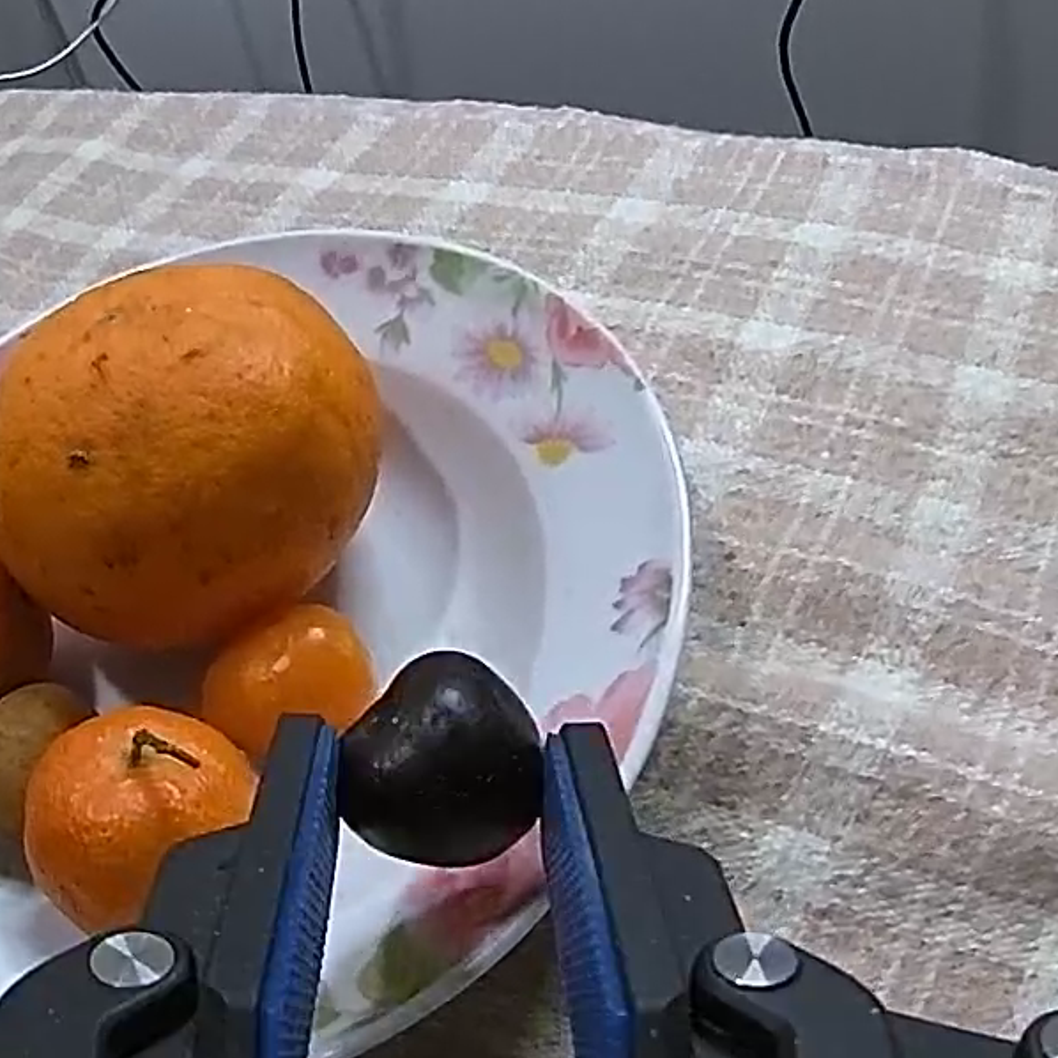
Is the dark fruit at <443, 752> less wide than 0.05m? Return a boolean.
true
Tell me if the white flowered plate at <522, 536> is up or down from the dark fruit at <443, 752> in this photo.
up
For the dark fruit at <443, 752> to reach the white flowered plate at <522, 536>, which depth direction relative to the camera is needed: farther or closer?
farther
